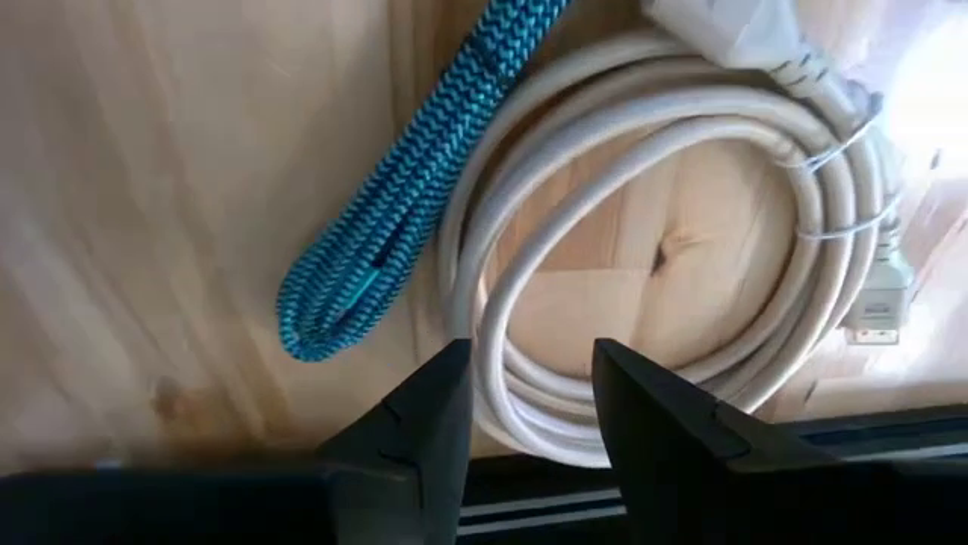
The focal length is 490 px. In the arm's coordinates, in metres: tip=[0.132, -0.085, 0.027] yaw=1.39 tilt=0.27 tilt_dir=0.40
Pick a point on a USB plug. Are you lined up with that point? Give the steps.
USB plug: at (885, 295)
Where the gripper would land: (517, 284)
Offset right in the image ≈ 0.135 m
Offset up in the image ≈ -0.026 m
Image right, in the arm's axes = (cos(yaw), sin(yaw)) = (cos(1.39), sin(1.39)) = (0.180, 0.984)
Image up, in the arm's axes = (-sin(yaw), cos(yaw)) = (-0.984, 0.180)
Move = offset right · image right + offset up · image up = 0.135 · (0.180, 0.984) + (-0.026) · (-0.984, 0.180) = (0.050, 0.128) m
Target = tip + move = (0.132, -0.085) + (0.050, 0.128) = (0.182, 0.043) m
Length of the move = √(0.050² + 0.128²) = 0.137 m
Lined up (within 0.02 m)? 0.137 ≥ 0.02, so no
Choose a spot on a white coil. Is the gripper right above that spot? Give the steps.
White coil: at (681, 258)
Where the gripper would land: (517, 284)
Offset right in the image ≈ 0.062 m
Offset up in the image ≈ -0.013 m (as if seen from straight overhead; perspective puts the point's pixel above the landing spot)
Image right, in the arm's axes = (cos(yaw), sin(yaw)) = (cos(1.39), sin(1.39)) = (0.180, 0.984)
Image up, in the arm's axes = (-sin(yaw), cos(yaw)) = (-0.984, 0.180)
Move = offset right · image right + offset up · image up = 0.062 · (0.180, 0.984) + (-0.013) · (-0.984, 0.180) = (0.024, 0.059) m
Target = tip + move = (0.132, -0.085) + (0.024, 0.059) = (0.156, -0.026) m
Length of the move = √(0.024² + 0.059²) = 0.064 m
Lined up (within 0.02 m)? 0.064 ≥ 0.02, so no
